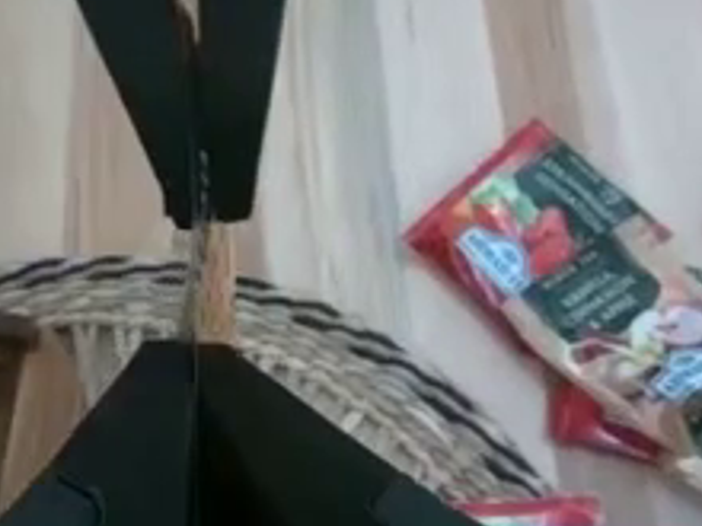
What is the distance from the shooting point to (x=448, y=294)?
0.41 meters

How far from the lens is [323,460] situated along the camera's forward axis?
80 millimetres

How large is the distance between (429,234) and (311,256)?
45 millimetres

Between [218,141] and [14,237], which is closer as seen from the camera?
[218,141]

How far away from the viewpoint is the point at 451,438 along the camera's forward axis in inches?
15.01

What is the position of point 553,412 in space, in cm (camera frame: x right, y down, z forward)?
(6.6, 5.1, 39.2)

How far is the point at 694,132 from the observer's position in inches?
17.27

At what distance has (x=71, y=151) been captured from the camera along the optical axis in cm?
41.5

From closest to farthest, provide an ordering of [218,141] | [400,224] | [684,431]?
[218,141] → [684,431] → [400,224]

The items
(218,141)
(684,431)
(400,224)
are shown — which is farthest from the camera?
(400,224)

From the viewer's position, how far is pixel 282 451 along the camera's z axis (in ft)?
0.27

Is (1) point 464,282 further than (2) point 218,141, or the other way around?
(1) point 464,282

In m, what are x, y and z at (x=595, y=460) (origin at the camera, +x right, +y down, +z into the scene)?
(0.079, 0.066, 0.386)

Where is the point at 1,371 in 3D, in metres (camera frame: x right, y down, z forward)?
(-0.122, 0.039, 0.352)

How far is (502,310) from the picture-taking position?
1.313ft

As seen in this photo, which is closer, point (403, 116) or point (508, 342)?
point (508, 342)

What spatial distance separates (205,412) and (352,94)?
35.6 centimetres

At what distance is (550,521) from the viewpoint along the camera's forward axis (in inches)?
14.65

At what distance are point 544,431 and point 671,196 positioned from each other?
10.6 centimetres

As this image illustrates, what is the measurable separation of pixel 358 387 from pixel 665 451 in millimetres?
101

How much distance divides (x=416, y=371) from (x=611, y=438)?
0.07m

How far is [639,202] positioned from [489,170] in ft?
0.18

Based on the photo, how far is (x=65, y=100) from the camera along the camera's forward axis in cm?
42.4
